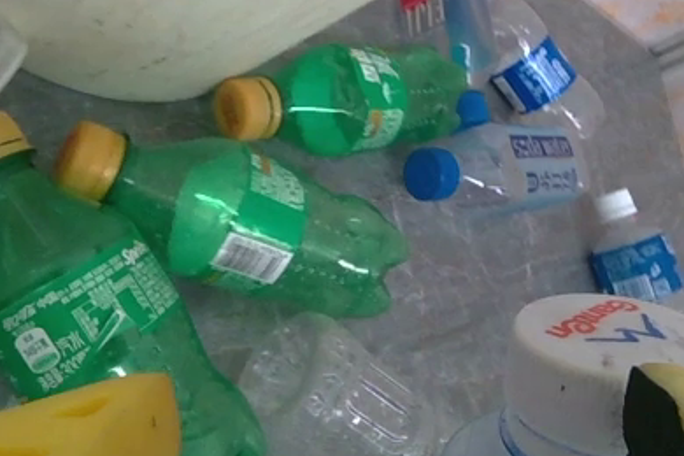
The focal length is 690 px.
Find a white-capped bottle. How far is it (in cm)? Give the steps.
Location: (632, 258)
Edge pixels: (596, 277), (673, 247)
Apparent span = √((673 - 596)² + (277 - 247)²) = 83 px
Actual span ≈ 6.4 cm
Depth = focal length × actual span / apparent span = 690 × 6.4 / 83 = 53.2 cm
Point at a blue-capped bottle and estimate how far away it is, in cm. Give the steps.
Location: (534, 76)
Edge pixels: (501, 97), (560, 53)
Apparent span = √((560 - 501)² + (97 - 53)²) = 74 px
Actual span ≈ 5.7 cm
Depth = focal length × actual span / apparent span = 690 × 5.7 / 74 = 53.1 cm
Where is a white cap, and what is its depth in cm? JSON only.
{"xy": [577, 346], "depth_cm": 11.9}
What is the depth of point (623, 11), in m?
0.870
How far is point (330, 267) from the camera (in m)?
0.305
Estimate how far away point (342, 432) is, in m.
0.297
